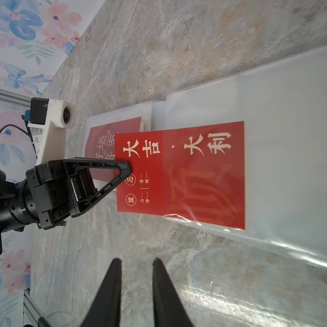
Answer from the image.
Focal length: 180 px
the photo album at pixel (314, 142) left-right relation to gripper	Right.
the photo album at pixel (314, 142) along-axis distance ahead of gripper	7.2 centimeters.
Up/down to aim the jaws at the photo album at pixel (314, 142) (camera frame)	Up.
